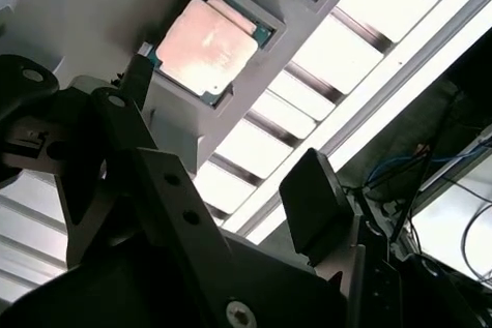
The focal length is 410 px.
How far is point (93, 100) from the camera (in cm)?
10.7
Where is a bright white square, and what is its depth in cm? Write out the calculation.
Pixel: (337, 56)
Endpoints: (320, 79), (356, 34)
Size in the image = √((356 - 320)² + (79 - 34)²) = 58 px
Real size ≈ 3.1 cm
Distance from the camera = focal length · real size / size in the image = 410 · 3.1 / 58 = 21.9 cm
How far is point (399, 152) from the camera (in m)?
1.294
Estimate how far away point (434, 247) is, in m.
1.334
